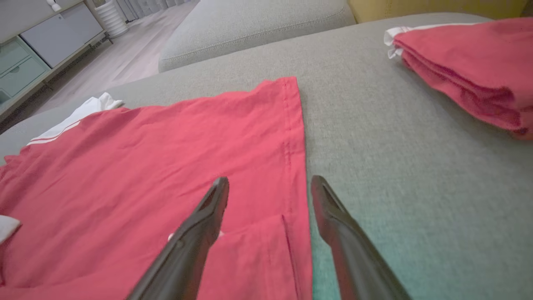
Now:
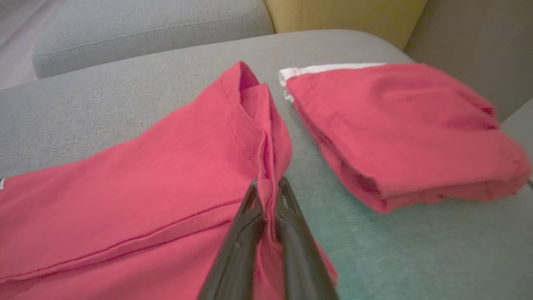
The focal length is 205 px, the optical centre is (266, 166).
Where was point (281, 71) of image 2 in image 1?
[387, 31]
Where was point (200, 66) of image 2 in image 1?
[302, 46]
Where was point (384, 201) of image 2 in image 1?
[518, 115]
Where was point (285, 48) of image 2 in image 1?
[380, 27]
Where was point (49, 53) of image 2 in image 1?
[172, 57]
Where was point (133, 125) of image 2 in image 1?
[252, 85]
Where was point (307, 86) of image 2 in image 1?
[418, 36]
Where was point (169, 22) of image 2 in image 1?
[265, 27]
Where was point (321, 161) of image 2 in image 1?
[433, 104]
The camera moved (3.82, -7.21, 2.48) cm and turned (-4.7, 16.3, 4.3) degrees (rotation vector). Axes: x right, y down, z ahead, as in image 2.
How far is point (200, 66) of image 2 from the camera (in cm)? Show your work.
Same point in image 1: (302, 46)
Lens distortion: small
Corrected for the turn = (302, 46) rotated by (4.7, -16.3, -4.3) degrees = (233, 22)
Shift in y = 22 − 66 = -44 px
Pixels from centre = 22 − 166 = -144 px
Depth = (focal length × move down − pixels from centre × move ahead) ÷ shift = (205 × (-7.21) − (-144) × 2.48) ÷ (-44) = (-1478.05 − (-357.12)) ÷ (-44) = -1120.93 ÷ (-44) = 25.5 cm
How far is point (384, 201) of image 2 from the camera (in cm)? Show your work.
Same point in image 1: (518, 115)
Lens distortion: too large to triangulate
Estimated depth ≈ 12.4 cm
